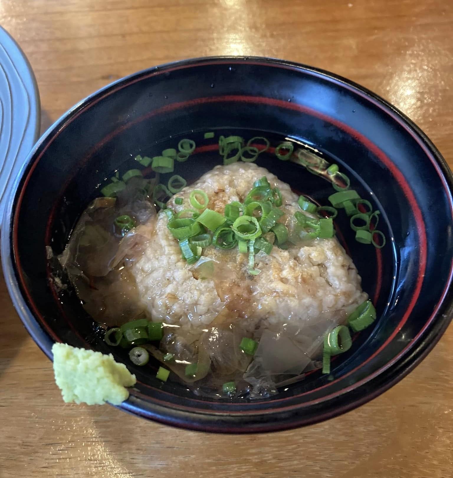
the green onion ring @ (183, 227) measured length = 11 mm
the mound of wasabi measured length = 19 mm
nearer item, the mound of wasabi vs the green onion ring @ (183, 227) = The mound of wasabi
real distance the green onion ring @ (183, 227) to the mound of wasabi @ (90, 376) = 65 mm
